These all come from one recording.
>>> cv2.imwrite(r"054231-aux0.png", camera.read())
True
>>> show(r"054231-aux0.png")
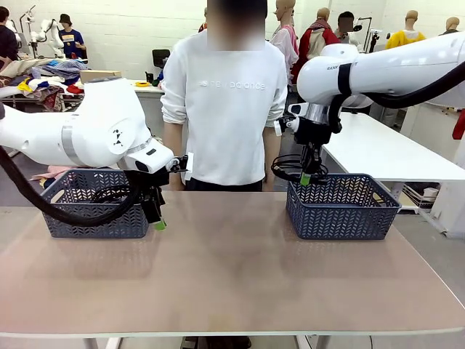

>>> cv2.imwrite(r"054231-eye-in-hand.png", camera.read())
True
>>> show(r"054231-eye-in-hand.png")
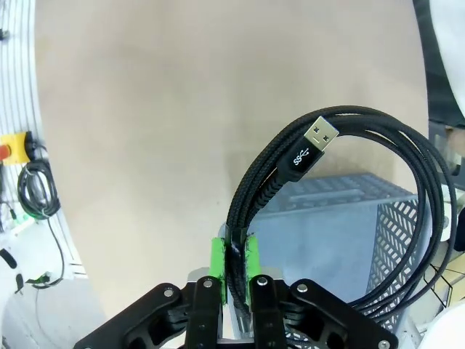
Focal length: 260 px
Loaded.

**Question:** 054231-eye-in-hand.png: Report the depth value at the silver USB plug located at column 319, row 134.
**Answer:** around 4.3 in

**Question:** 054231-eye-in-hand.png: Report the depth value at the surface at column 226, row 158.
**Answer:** around 13.4 in

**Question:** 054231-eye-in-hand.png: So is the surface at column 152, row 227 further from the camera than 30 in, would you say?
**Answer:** nope

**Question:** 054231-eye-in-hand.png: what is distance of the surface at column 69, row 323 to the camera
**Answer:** around 62.8 in

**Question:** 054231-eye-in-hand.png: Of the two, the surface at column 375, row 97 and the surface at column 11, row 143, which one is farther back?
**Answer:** the surface at column 11, row 143

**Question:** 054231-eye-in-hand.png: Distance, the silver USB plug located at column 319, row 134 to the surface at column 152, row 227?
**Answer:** around 12.8 in

